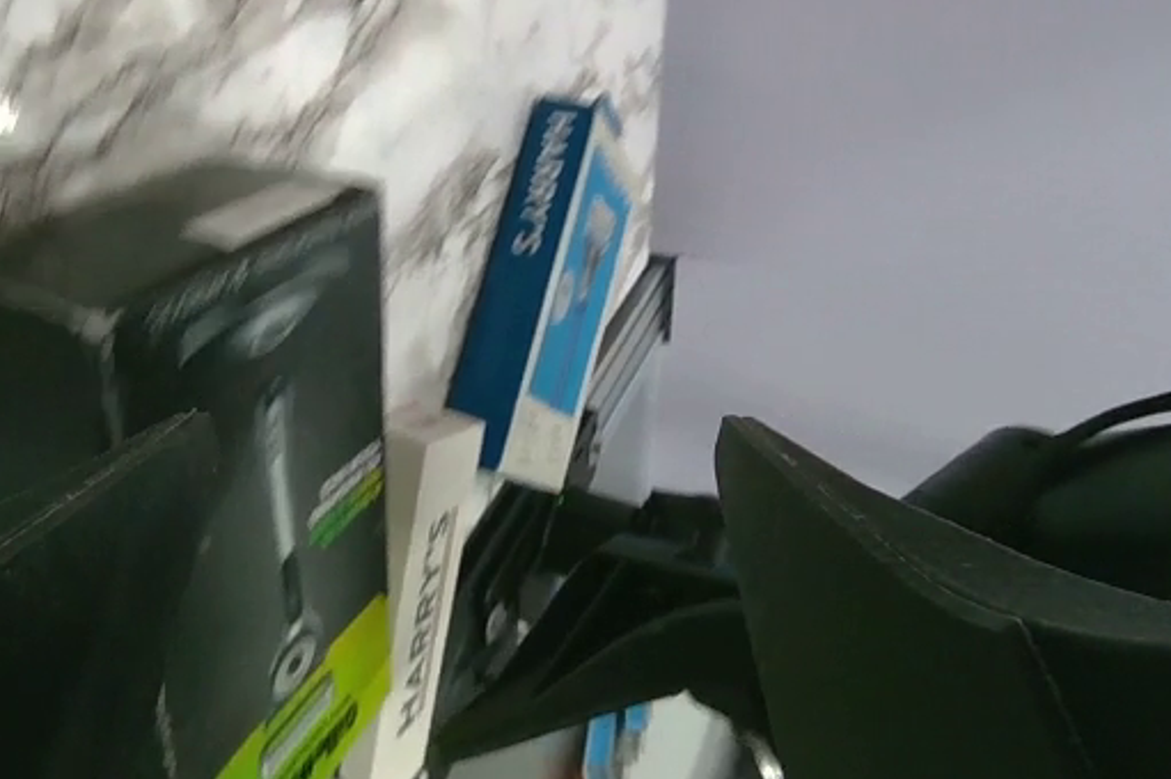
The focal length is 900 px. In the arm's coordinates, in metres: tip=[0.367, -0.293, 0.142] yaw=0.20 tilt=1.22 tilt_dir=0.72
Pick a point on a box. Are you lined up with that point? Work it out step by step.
Box: pixel (544, 301)
Spot straight below the gripper: (166, 369)
Error right in the picture ≈ 0.259 m
Error up in the picture ≈ -0.081 m (as if seen from straight overhead; perspective puts the point's pixel above the landing spot)
Picture right, in the arm's axes = (cos(yaw), sin(yaw)) = (cos(0.20), sin(0.20)) = (0.980, 0.199)
Picture up, in the arm's axes = (-sin(yaw), cos(yaw)) = (-0.199, 0.980)
Move = error right · picture right + error up · picture up = 0.259 · (0.980, 0.199) + (-0.081) · (-0.199, 0.980) = (0.270, -0.028) m
New position = tip + move = (0.367, -0.293) + (0.270, -0.028) = (0.637, -0.321) m
Distance to move = √(0.270² + (-0.028)²) = 0.271 m
Lined up (within 0.02 m)? 0.271 ≥ 0.02, so no
